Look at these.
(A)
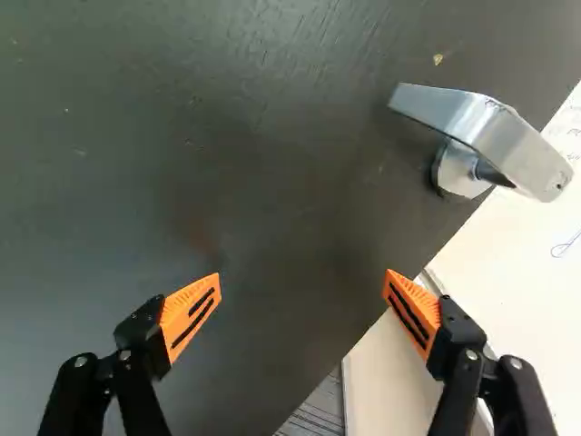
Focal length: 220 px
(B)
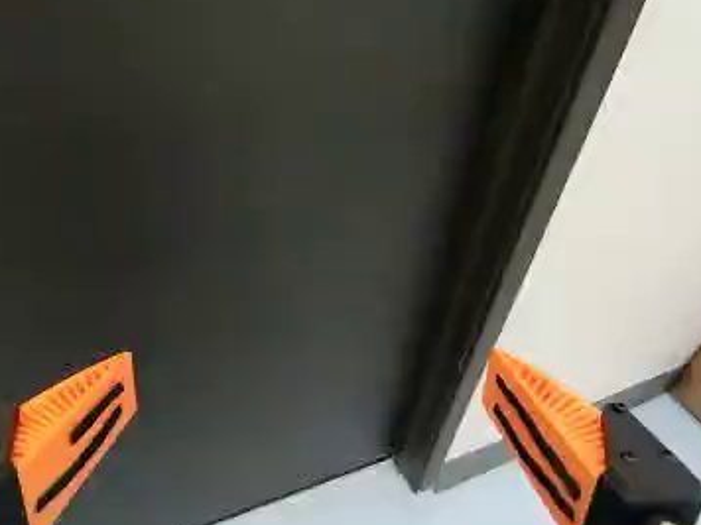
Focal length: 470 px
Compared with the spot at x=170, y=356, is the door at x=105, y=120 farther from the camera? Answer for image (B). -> No.
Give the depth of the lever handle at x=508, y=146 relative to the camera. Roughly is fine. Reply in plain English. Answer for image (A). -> Somewhere near 11 centimeters.
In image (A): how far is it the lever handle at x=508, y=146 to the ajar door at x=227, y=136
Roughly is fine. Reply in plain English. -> 16 centimeters
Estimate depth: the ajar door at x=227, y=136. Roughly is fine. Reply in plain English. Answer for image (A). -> Its depth is about 14 centimeters.
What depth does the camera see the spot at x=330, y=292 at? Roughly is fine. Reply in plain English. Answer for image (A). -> Maybe 24 centimeters.
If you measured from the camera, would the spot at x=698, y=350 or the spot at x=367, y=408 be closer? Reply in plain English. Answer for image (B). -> Pretty sure it's the spot at x=367, y=408.
